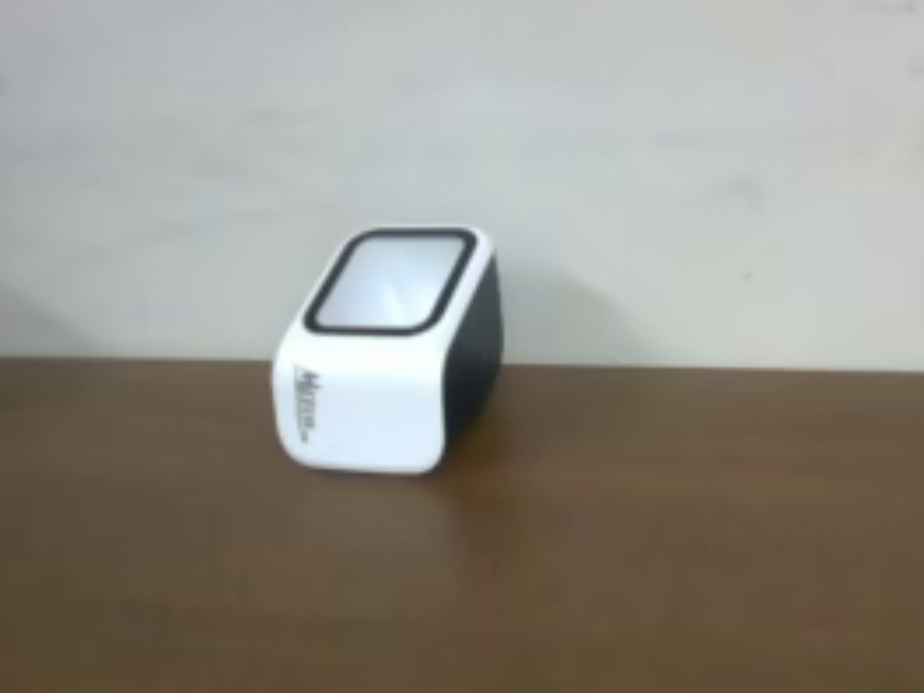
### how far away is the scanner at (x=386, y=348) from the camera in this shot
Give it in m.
0.538

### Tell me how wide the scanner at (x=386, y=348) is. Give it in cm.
11.9

